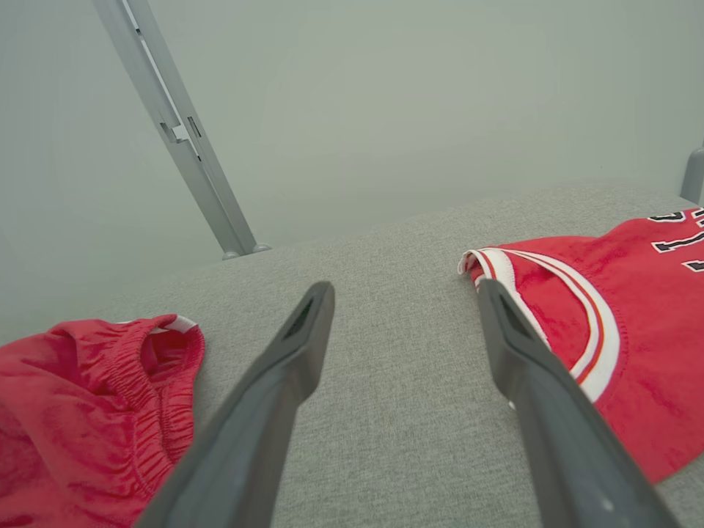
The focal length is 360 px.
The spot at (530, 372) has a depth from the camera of 0.073 meters.
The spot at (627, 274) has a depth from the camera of 0.220 meters.
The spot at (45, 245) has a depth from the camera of 0.782 meters.
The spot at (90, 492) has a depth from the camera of 0.186 meters.
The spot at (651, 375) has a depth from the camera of 0.169 meters.
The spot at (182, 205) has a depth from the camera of 0.743 meters.
